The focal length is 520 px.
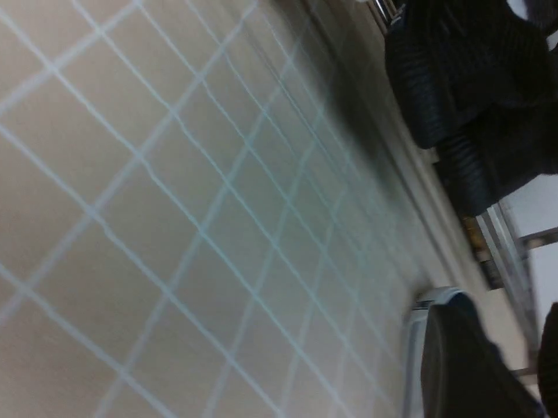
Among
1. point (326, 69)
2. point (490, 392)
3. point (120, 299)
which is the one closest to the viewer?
point (490, 392)

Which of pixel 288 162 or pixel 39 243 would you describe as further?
pixel 288 162

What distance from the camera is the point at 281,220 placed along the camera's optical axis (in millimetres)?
315

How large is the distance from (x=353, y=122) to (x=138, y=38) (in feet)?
0.875

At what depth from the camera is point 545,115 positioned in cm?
45.6

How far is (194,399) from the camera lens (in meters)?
0.211

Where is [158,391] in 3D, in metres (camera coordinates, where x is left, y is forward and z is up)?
(0.044, 0.196, -0.068)

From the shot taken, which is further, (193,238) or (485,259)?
(485,259)

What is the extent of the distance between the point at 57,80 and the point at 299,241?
17.3 cm

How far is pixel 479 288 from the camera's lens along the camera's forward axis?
0.745m

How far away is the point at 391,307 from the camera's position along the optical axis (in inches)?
17.25

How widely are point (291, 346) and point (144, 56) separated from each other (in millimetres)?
167

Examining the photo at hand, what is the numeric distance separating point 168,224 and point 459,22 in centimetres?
28.4

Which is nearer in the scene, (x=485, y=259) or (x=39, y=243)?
(x=39, y=243)

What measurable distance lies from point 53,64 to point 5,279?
8.7 centimetres

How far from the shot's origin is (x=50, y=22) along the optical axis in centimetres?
20.8

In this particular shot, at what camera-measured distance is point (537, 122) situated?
0.455m

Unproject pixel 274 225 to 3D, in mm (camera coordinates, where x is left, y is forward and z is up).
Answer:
(3, 306, -10)

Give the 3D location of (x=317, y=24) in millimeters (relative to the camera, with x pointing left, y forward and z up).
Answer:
(-34, 469, 164)

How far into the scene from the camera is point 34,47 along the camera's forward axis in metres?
0.196

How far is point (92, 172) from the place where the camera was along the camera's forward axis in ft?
0.655

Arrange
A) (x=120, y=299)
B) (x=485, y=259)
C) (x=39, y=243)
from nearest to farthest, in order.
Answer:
1. (x=39, y=243)
2. (x=120, y=299)
3. (x=485, y=259)

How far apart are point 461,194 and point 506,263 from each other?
38.4 centimetres
